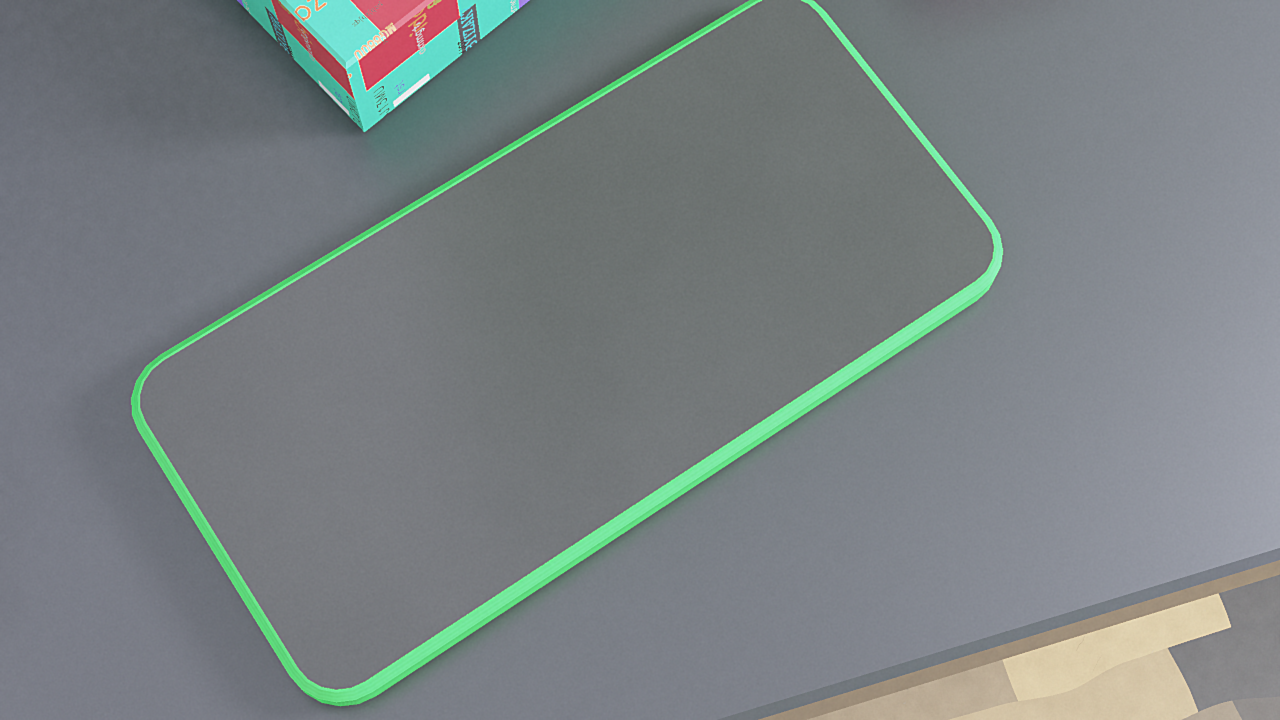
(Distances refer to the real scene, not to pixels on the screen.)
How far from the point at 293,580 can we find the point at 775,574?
9.0 centimetres

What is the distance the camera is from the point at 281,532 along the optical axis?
343 millimetres

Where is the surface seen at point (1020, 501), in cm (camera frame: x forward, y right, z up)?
(35.5, 7.3, -2.7)

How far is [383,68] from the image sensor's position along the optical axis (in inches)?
14.28

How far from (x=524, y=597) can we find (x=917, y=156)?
4.61 inches

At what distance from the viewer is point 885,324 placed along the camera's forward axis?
358 mm

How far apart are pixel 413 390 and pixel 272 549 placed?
0.130ft

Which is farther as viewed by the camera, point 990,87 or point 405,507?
point 990,87

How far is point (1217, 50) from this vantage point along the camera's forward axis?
387 millimetres

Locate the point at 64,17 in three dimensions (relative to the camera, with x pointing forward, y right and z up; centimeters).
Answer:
(38.6, -12.0, 7.1)

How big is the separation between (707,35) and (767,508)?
0.098 meters

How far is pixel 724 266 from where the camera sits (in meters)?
0.361

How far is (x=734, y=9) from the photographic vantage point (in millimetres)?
381

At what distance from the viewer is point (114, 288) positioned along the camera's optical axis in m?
0.367

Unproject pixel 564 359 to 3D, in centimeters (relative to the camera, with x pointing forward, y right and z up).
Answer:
(35.5, -1.4, 0.0)

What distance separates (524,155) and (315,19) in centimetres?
4.8

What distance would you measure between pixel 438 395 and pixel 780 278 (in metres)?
0.070

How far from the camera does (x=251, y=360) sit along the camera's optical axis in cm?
35.4

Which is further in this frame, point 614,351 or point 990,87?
point 990,87

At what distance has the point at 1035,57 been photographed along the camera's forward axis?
1.266 feet
